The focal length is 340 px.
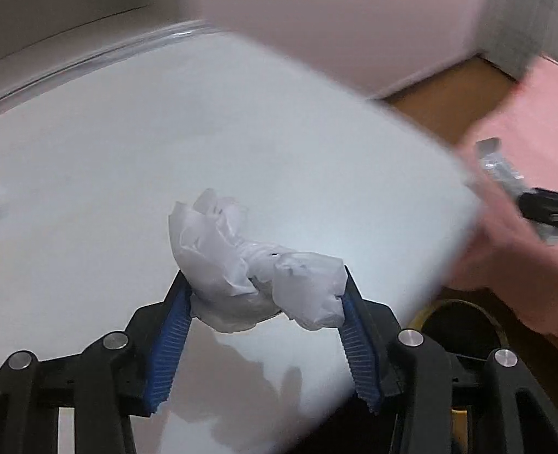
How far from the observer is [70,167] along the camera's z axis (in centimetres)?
21.2

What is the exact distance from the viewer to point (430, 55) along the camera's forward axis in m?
1.527

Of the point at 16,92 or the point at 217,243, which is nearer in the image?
the point at 217,243

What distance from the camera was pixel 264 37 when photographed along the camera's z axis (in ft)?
2.470

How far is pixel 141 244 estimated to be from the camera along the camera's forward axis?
0.598ft

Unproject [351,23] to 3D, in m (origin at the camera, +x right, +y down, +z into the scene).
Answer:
(0.250, -0.658, 0.935)

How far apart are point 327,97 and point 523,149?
0.725 meters

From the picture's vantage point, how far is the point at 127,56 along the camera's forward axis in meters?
0.324

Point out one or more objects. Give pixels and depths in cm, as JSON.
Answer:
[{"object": "white desk", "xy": [105, 177], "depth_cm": 20.9}, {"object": "thin silver sachet", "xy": [495, 166], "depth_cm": 21.1}, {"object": "crumpled white tissue wad", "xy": [253, 267], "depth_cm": 10.4}]

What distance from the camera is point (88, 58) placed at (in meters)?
0.321

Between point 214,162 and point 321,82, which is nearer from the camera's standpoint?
point 214,162

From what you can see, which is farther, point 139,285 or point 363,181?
point 363,181

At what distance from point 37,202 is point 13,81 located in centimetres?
24.5

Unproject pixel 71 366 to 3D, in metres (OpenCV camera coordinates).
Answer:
(-0.052, 0.037, 0.068)

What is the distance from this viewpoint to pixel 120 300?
0.160 meters

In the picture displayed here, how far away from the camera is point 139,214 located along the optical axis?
195mm

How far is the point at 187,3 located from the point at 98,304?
426 mm

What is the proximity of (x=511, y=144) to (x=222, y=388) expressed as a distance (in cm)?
88.4
